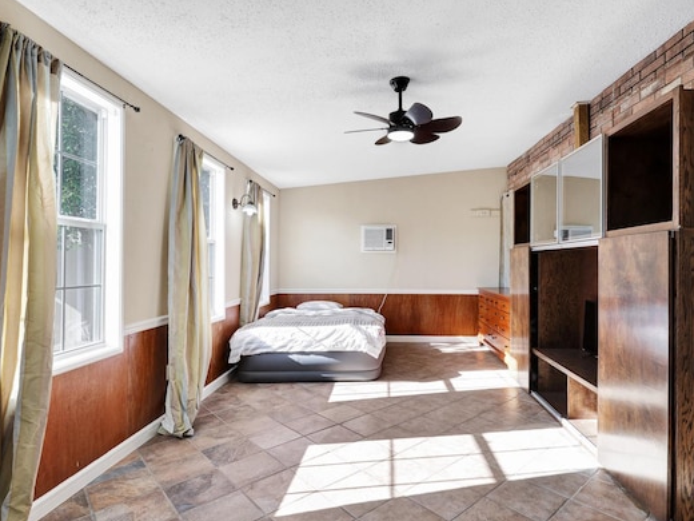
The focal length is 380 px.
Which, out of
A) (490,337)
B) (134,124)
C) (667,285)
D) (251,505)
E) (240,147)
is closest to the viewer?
(667,285)

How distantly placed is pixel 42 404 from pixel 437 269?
5.27 meters

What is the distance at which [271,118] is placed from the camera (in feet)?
11.6

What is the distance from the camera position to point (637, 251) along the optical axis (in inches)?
79.4

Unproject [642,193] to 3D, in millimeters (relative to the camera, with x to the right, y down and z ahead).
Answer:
(1892, -431, 2344)

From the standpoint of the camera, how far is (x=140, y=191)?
292 centimetres

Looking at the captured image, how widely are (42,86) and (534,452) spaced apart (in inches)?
145

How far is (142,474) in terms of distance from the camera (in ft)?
8.23

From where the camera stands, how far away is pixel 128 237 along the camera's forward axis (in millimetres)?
2800

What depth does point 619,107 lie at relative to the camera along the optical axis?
3.00 m

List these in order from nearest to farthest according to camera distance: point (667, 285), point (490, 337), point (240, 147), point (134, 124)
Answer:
1. point (667, 285)
2. point (134, 124)
3. point (240, 147)
4. point (490, 337)

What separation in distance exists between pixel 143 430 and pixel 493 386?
128 inches

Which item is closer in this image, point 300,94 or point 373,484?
point 373,484

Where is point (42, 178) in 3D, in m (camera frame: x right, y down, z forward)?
(-1.51, -0.41, 1.99)

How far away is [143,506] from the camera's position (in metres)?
2.17

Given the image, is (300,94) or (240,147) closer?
(300,94)

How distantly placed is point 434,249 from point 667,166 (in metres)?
4.01

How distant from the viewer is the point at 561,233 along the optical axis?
2931 mm

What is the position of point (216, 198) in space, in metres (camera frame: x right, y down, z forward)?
(-1.43, -0.69, 4.32)

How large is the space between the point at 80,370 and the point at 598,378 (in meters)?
3.23

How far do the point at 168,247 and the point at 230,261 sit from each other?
53.1 inches

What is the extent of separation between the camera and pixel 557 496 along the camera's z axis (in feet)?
7.02
